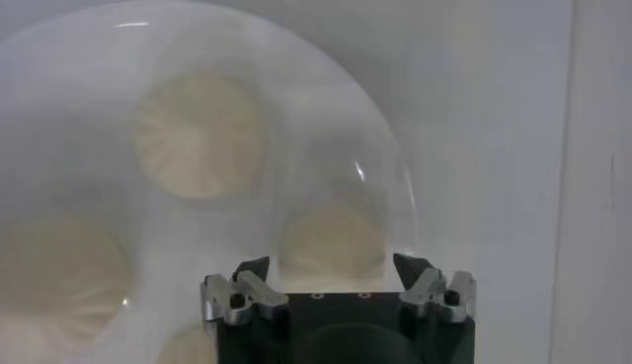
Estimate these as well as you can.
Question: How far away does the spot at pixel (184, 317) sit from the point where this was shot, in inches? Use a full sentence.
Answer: The camera is separated from the spot at pixel (184, 317) by 8.7 inches.

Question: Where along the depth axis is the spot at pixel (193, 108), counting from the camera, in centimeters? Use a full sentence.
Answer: Seen from the camera, the spot at pixel (193, 108) lies at a depth of 21.4 centimeters.

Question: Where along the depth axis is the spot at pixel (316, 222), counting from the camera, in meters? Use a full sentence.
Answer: In this image, the depth of the spot at pixel (316, 222) is roughly 0.247 meters.

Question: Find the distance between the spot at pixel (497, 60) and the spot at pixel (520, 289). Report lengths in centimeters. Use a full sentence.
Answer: The distance from the spot at pixel (497, 60) to the spot at pixel (520, 289) is 22.5 centimeters.

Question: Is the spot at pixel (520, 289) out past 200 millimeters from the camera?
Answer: yes

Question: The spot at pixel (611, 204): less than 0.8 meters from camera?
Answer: yes

